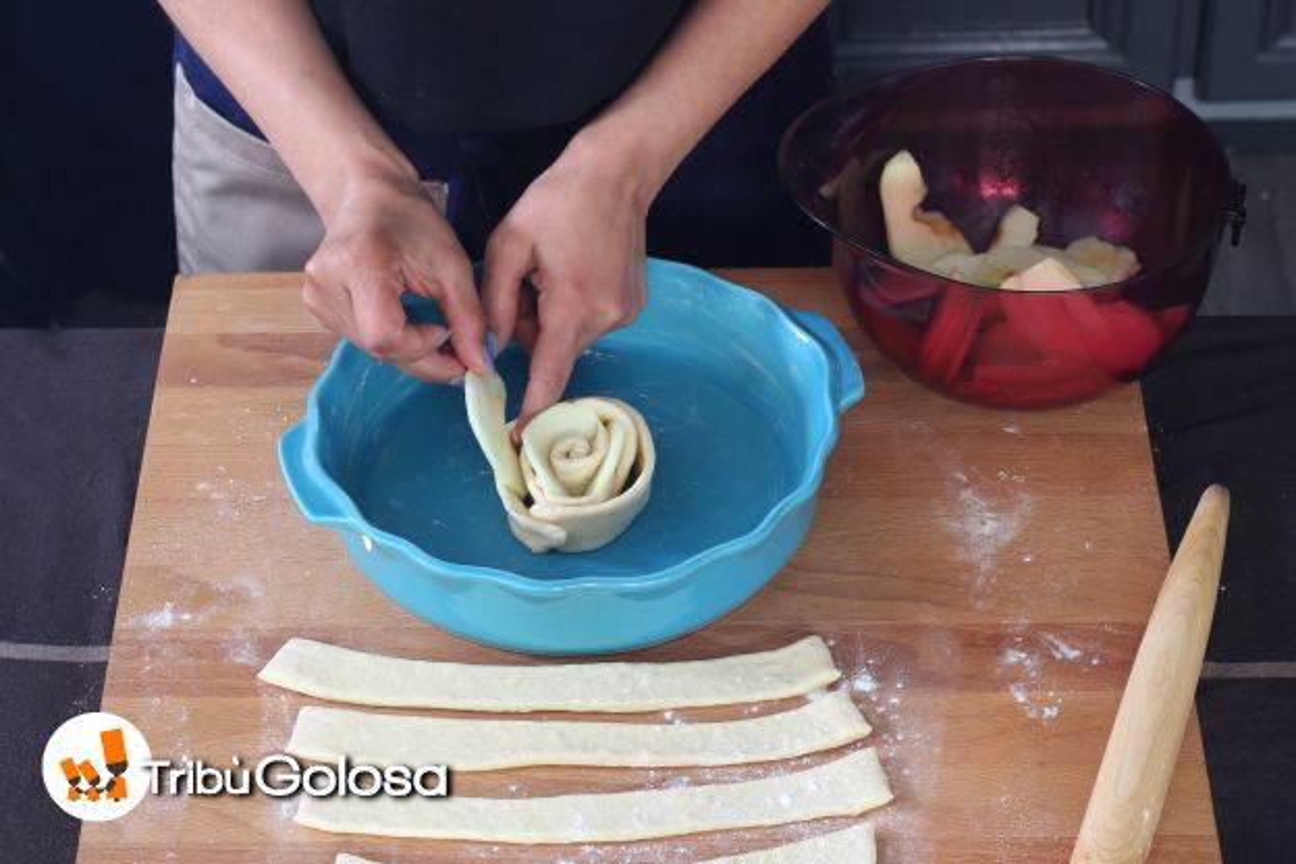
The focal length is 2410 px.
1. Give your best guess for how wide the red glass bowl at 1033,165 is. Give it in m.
0.261 m
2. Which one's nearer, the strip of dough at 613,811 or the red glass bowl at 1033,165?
The strip of dough
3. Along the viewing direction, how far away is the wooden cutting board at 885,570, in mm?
1286 mm
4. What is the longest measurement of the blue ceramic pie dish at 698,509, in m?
0.302 m
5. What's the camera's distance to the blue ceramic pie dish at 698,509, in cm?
129.1 cm
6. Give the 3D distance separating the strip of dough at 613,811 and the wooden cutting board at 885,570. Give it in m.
0.208 m
